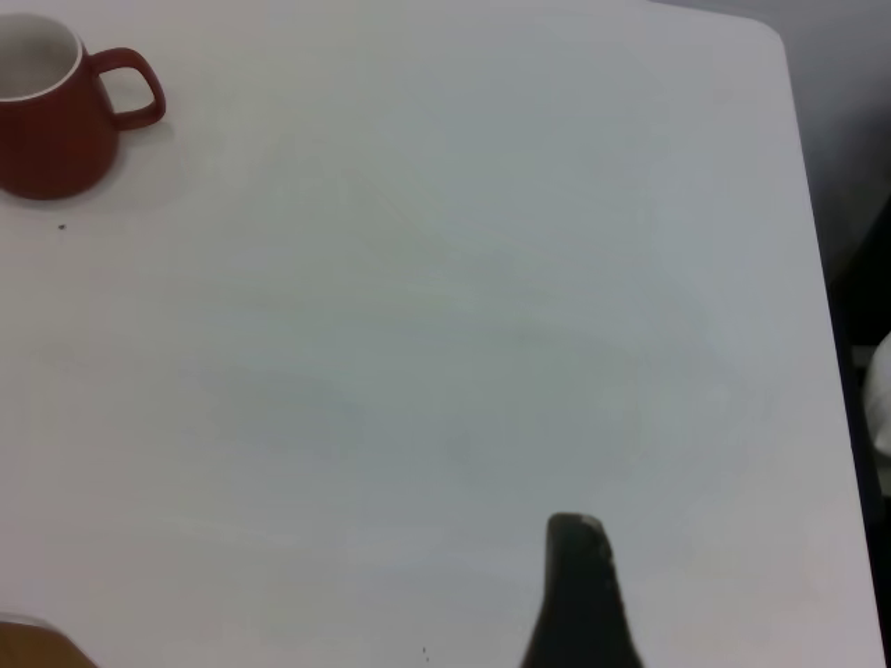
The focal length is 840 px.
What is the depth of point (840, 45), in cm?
74.2
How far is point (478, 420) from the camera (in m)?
0.50
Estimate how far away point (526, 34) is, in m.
0.67
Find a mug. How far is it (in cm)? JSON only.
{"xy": [60, 124], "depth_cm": 49.6}
